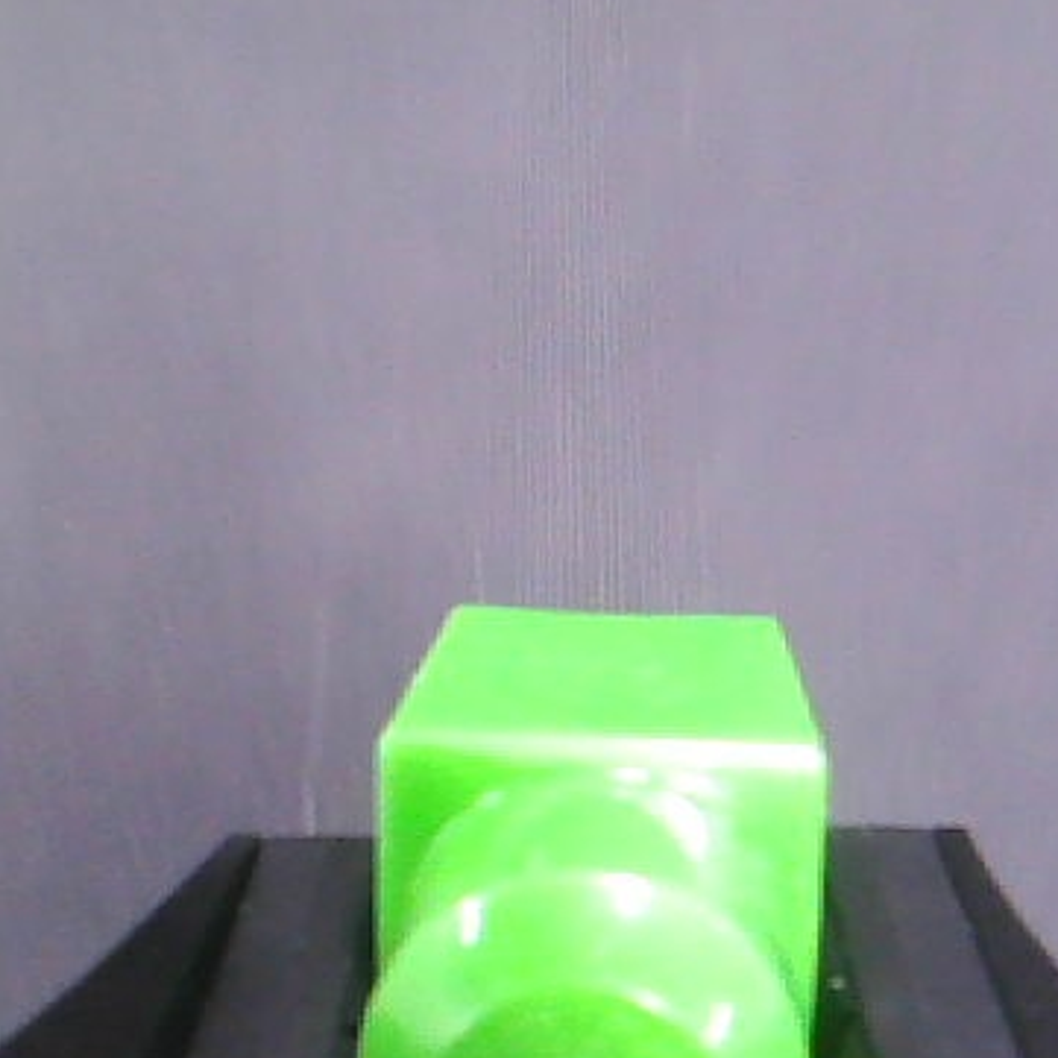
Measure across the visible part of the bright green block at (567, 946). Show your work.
Real size: about 2.9 cm
Opposite edges: (378, 934), (817, 963)
Apparent size = sqrt((817 - 378)^2 + (963 - 934)^2) = 440 px
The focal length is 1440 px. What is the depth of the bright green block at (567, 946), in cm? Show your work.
Depth = focal length * real size / apparent size = 1440 * 2.9 / 440 = 9.5 cm
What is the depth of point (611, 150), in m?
0.380
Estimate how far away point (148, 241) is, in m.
0.356
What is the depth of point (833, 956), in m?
0.096
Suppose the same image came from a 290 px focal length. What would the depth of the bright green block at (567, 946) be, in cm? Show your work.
Depth = focal length * real size / apparent size = 290 * 2.9 / 440 = 1.9 cm
